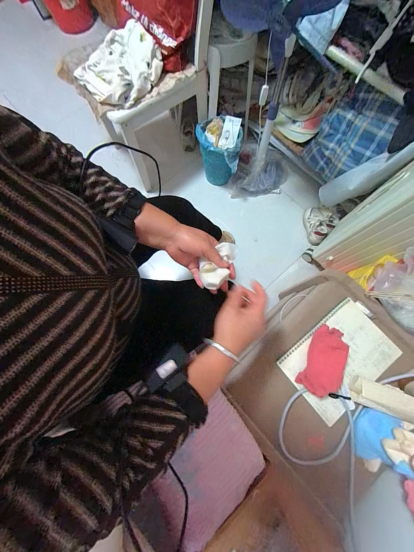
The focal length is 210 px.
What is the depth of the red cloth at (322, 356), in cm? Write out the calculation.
Edges: (339, 330), (313, 394)
Actual span ≈ 15.7 cm
Span in pixels = √((339 - 313)² + (394 - 330)²) = 69 px
Depth = focal length × actual span / span in pixels = 210 × 15.7 / 69 = 47.8 cm
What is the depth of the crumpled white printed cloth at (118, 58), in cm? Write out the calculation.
Edges: (152, 38), (93, 97)
Actual span ≈ 29.9 cm
Span in pixels = √((152 - 93)² + (97 - 38)²) = 83 px
Depth = focal length × actual span / span in pixels = 210 × 29.9 / 83 = 75.7 cm
